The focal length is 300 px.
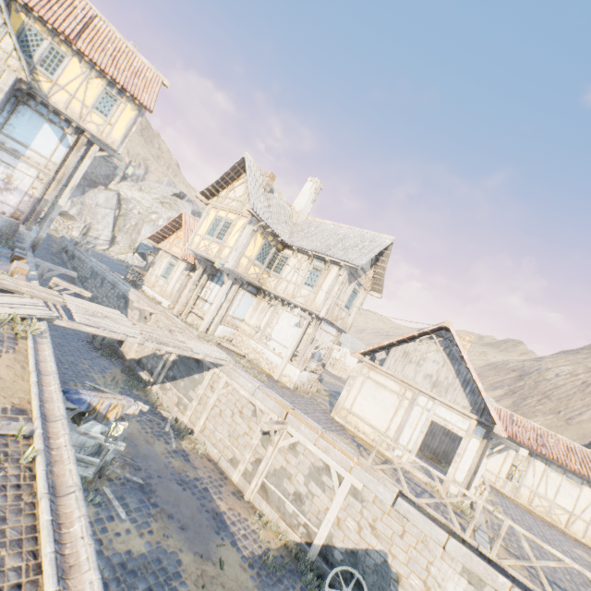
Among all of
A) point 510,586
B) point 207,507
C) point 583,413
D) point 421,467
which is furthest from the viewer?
point 583,413

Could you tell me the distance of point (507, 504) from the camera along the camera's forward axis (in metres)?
14.7

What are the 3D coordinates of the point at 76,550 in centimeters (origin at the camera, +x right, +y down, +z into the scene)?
(-220, 256, 296)

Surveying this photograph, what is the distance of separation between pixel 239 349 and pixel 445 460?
12.7 m

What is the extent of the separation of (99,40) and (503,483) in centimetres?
3326

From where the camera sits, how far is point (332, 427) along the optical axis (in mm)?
12188

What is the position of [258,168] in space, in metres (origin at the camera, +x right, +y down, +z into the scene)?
(-2.16, -7.33, 17.06)

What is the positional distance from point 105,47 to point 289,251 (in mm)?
14722

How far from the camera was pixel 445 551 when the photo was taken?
7785 mm

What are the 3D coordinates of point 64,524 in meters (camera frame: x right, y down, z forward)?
(-2.48, 2.45, 3.17)

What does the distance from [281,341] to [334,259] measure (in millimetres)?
5446

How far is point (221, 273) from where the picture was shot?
18.4 m

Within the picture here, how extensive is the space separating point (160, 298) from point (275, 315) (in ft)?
27.8

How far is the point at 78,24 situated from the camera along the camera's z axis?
1464 cm

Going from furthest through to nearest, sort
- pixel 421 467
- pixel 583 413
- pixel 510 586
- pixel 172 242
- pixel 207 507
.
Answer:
pixel 583 413
pixel 172 242
pixel 421 467
pixel 207 507
pixel 510 586

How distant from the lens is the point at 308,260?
16.8 metres

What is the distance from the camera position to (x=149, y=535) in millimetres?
7367

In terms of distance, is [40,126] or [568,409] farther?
[568,409]

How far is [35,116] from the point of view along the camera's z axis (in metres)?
14.7

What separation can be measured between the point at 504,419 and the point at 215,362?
18.6m

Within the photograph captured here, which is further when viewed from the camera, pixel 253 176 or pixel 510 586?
pixel 253 176

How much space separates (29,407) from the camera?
15.0 ft

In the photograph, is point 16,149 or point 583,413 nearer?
point 16,149
